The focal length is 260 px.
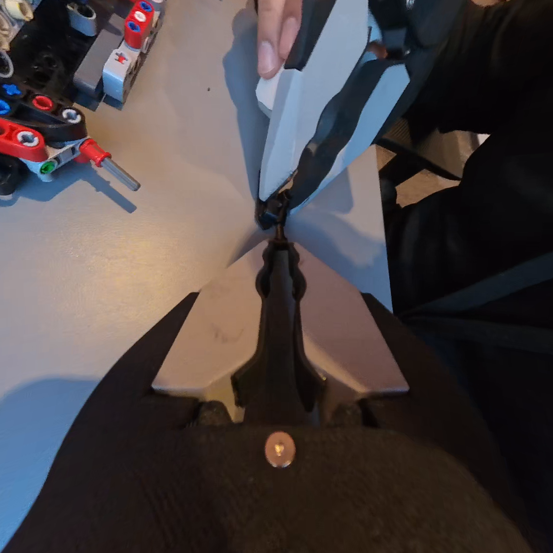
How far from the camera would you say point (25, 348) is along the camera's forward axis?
0.096 m

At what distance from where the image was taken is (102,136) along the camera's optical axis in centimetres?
12.2

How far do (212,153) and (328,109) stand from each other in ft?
0.265

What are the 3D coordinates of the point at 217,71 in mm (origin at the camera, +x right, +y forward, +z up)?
(-37, 163, 132)

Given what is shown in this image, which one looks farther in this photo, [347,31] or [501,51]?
[501,51]

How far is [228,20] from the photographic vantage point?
0.175 meters

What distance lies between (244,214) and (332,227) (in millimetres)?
69

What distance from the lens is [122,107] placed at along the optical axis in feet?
0.422

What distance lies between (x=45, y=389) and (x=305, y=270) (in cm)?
10.5

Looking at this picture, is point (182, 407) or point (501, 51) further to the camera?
point (501, 51)

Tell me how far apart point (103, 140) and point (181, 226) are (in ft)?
0.169

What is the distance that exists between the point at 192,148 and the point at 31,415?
0.135 m

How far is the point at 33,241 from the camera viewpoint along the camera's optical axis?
103 mm

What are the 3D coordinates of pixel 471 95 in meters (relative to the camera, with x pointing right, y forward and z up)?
(0.232, 0.294, 0.215)

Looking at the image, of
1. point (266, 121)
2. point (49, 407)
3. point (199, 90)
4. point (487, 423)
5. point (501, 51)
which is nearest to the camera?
point (49, 407)

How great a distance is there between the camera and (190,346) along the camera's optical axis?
0.077m

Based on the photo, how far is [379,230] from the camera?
215 mm

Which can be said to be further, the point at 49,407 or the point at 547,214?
the point at 547,214

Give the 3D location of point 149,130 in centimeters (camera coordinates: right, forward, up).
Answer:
(-6.5, 13.3, 7.6)

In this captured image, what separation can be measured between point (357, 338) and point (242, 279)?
0.048m

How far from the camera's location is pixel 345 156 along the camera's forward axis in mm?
152

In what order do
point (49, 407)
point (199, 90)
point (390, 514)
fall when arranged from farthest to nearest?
point (199, 90) > point (49, 407) > point (390, 514)

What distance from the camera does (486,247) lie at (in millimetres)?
217
